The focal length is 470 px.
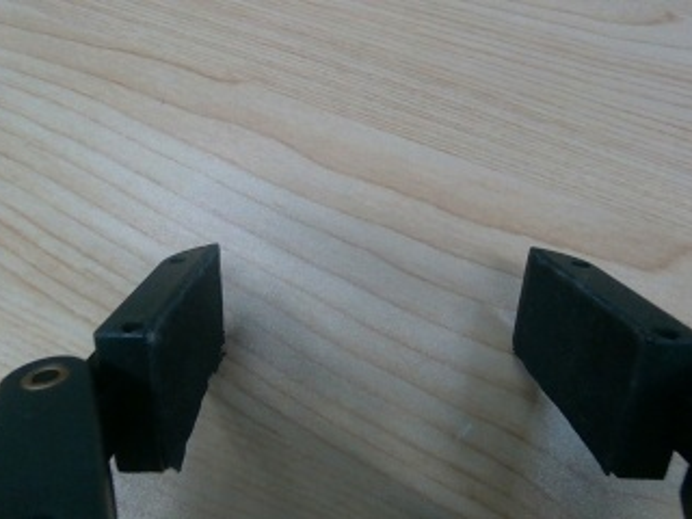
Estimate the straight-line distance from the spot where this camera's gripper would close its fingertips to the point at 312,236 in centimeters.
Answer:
1.9

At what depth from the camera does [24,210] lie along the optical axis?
0.392 ft

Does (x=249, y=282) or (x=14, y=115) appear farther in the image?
(x=14, y=115)

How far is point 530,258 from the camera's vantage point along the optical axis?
3.54 inches

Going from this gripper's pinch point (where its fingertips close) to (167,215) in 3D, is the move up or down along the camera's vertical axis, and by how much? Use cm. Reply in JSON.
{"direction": "up", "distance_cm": 1.8}

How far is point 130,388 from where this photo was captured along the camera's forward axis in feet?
0.205

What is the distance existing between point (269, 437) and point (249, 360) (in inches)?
0.68

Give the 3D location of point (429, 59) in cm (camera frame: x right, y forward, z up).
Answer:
(2.7, 15.5, 6.6)

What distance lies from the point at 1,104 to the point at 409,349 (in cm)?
14.1

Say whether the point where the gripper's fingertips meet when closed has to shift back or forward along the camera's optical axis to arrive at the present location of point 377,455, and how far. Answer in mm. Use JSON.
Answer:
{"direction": "back", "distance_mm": 17}

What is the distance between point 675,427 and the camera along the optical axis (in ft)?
0.221

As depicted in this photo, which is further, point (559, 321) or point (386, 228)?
point (386, 228)

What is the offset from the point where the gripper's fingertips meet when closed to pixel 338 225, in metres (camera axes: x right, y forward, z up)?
(-0.005, 0.009, 0.015)

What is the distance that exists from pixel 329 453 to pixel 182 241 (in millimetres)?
62

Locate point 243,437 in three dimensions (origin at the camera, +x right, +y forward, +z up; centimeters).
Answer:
(-2.1, 9.6, -3.7)

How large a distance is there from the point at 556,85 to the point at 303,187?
0.295 feet

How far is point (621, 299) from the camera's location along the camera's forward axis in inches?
2.88

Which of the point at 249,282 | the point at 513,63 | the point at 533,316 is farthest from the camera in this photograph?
the point at 513,63

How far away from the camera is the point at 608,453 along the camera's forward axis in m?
0.070

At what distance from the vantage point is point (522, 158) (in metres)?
0.137

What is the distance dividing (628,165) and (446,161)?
0.052m

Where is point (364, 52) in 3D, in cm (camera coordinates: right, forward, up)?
(0.6, 15.5, 6.8)

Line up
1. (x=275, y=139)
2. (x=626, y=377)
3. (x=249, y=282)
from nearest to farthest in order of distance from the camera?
(x=626, y=377) < (x=249, y=282) < (x=275, y=139)

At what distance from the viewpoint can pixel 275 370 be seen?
10.3 centimetres

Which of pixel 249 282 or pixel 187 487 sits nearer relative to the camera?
pixel 187 487

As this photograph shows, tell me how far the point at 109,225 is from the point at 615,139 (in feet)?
0.477

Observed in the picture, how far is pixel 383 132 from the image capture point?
13.8cm
